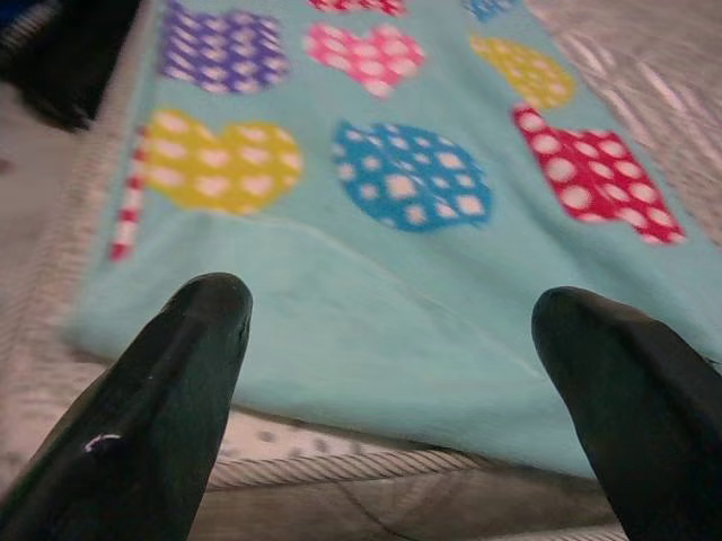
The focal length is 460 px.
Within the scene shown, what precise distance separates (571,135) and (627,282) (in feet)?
0.610

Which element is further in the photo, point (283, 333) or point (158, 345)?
point (283, 333)

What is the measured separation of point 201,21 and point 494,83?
30.4cm

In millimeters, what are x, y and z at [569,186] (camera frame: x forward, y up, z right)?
(362, 67, 162)

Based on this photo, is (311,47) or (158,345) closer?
(158,345)

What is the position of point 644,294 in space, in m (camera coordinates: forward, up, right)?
(0.322, -0.017, 0.198)

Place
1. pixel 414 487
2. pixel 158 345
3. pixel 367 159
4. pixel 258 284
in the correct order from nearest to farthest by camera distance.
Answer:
pixel 158 345 → pixel 414 487 → pixel 258 284 → pixel 367 159

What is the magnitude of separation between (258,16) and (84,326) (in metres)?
0.391

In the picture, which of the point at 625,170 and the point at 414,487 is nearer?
the point at 414,487

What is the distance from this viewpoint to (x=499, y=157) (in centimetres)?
39.6

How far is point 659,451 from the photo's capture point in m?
0.065

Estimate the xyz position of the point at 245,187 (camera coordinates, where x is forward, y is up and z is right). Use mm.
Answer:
(325, 59, -85)

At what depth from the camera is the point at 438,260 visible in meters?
0.310

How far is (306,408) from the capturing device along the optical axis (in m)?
0.231

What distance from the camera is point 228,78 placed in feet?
1.322

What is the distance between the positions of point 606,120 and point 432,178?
0.242 metres

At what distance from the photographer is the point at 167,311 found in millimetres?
81

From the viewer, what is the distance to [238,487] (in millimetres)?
218

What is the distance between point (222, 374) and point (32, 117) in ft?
3.667

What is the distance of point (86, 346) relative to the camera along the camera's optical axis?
0.764ft

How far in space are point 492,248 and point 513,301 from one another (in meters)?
0.046

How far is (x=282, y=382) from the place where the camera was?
23.7 cm

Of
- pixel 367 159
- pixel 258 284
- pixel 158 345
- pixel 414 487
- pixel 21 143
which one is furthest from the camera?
pixel 21 143
